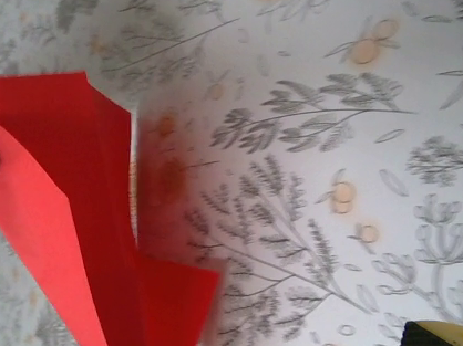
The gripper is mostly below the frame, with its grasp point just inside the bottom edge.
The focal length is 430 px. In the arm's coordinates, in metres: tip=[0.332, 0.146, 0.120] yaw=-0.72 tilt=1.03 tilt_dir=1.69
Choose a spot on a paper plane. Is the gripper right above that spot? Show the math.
Paper plane: pixel (104, 248)
Going straight down, the gripper lands at: (411, 302)
Gap right in the image ≈ -0.096 m
Gap up in the image ≈ 0.023 m
Image right, in the arm's axes = (cos(yaw), sin(yaw)) = (cos(-0.72), sin(-0.72)) = (0.752, -0.659)
Image up, in the arm's axes = (-sin(yaw), cos(yaw)) = (0.659, 0.752)
Move = gap right × image right + gap up × image up = -0.096 × (0.752, -0.659) + 0.023 × (0.659, 0.752) = (-0.057, 0.081) m
Target = tip + move = (0.332, 0.146) + (-0.057, 0.081) = (0.275, 0.227) m
Distance to move = √((-0.057)² + 0.081²) = 0.099 m
Lined up (within 0.02 m)? 0.099 ≥ 0.02, so no
